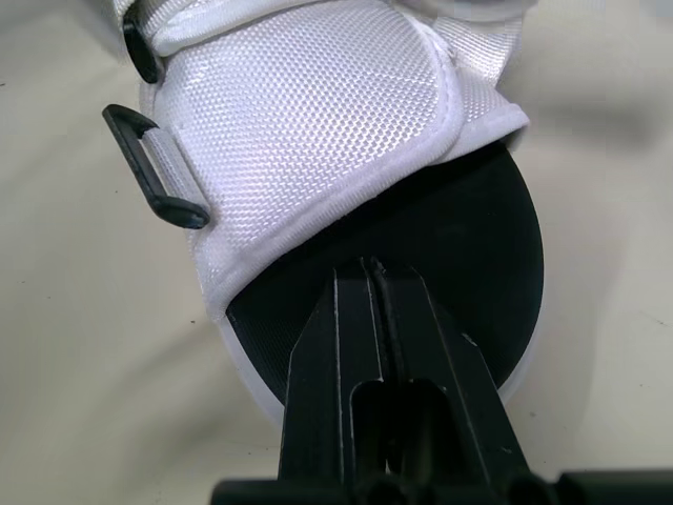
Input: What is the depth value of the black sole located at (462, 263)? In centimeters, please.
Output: 10.3
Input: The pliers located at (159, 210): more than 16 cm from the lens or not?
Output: Not in this picture
